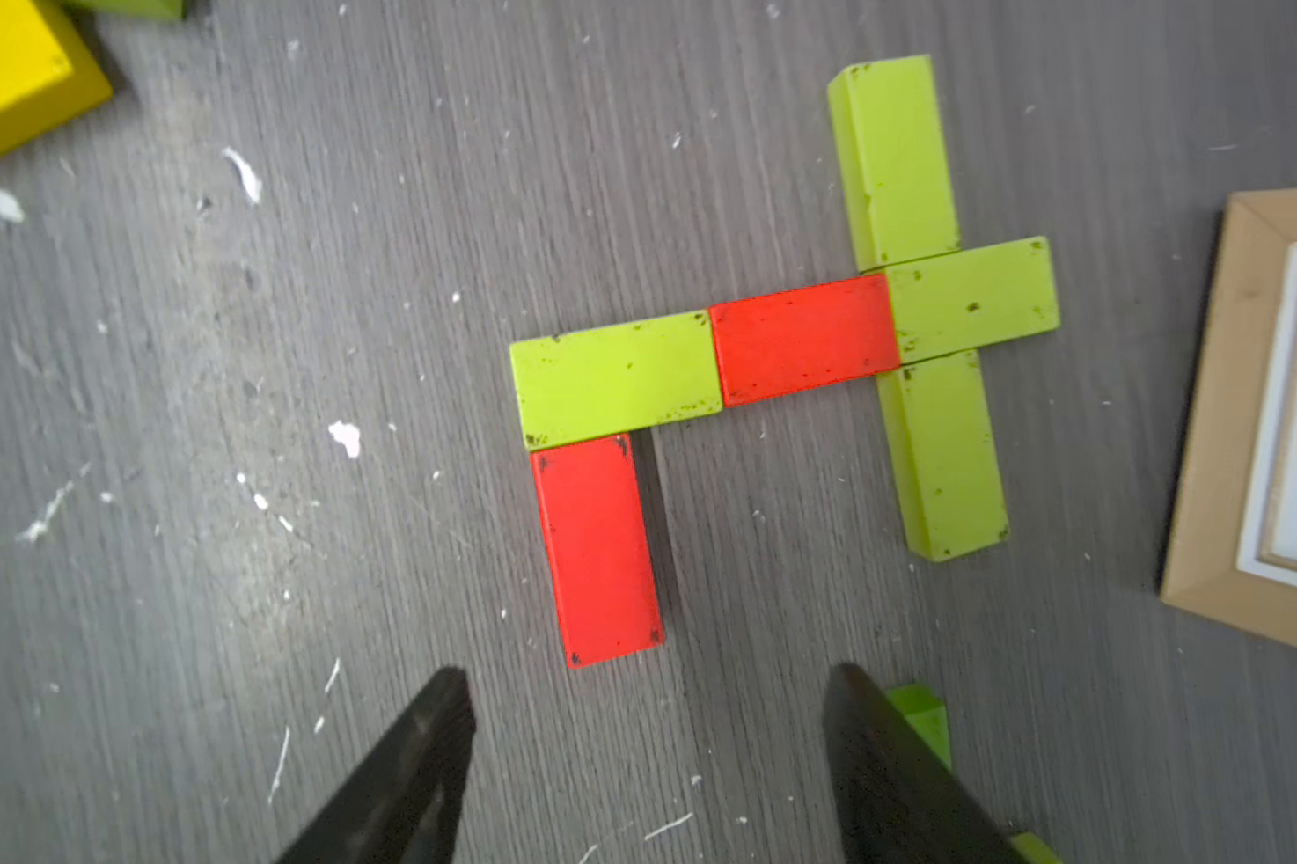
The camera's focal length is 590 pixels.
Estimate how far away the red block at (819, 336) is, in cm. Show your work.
True size ≈ 5.7 cm
Edges: (717, 357), (893, 322)
Size in pixels = √((893 − 717)² + (357 − 322)²) = 179 px
Depth = focal length × true size / size in pixels = 590 × 5.7 / 179 = 18.8 cm
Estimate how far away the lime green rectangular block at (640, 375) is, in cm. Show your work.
True size ≈ 5.8 cm
Edges: (517, 397), (716, 362)
Size in pixels = √((716 − 517)² + (397 − 362)²) = 202 px
Depth = focal length × true size / size in pixels = 590 × 5.8 / 202 = 16.9 cm
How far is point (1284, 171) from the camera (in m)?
0.232
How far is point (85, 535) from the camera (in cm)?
16.5
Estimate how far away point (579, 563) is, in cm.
16.9
